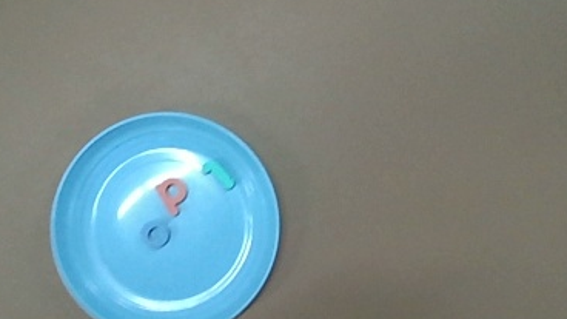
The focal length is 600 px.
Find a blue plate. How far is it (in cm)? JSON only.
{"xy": [165, 214], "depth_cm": 53.6}
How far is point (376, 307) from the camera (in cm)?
53.9
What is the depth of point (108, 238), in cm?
53.2
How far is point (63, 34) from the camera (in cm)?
55.2
